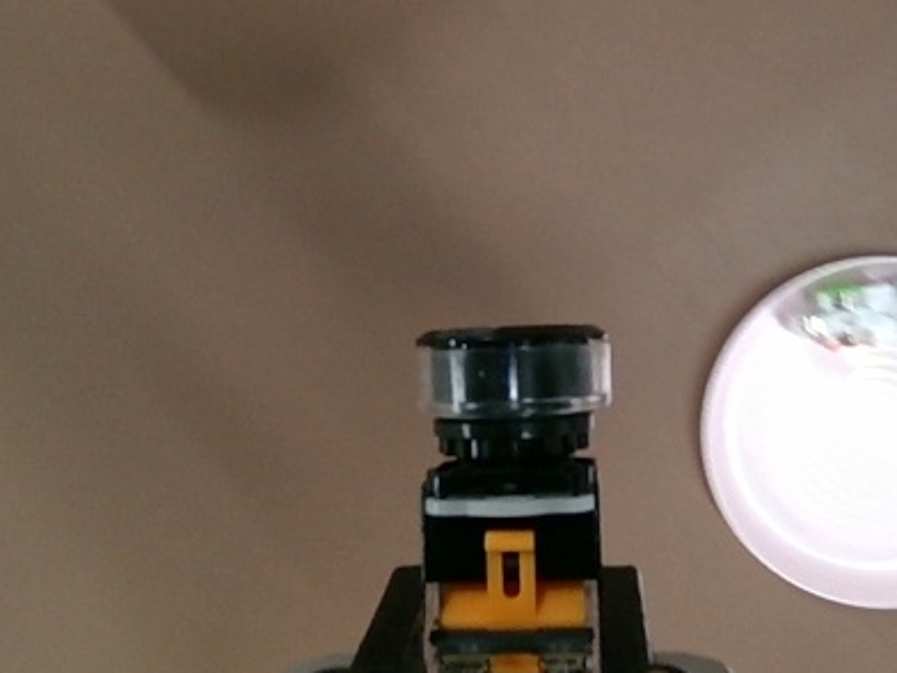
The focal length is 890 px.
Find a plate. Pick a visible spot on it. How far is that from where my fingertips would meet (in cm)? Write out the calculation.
Where the fingertips would meet: pixel (514, 614), depth ~ 16.4 cm
Plate: pixel (891, 470), depth ~ 47.1 cm
Forward = object depth - fingertip depth = 47.1 - 16.4 = 30.7 cm
Right of the fingertips ~ 18.0 cm
Down from the fingertips ~ 3.5 cm
Distance = sqrt(forward**2 + right**2 + down**2) = sqrt(30.7**2 + 18.0**2 + 3.5**2) = 35.8 cm
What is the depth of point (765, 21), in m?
0.466
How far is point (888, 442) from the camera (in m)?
0.470
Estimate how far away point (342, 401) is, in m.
0.497
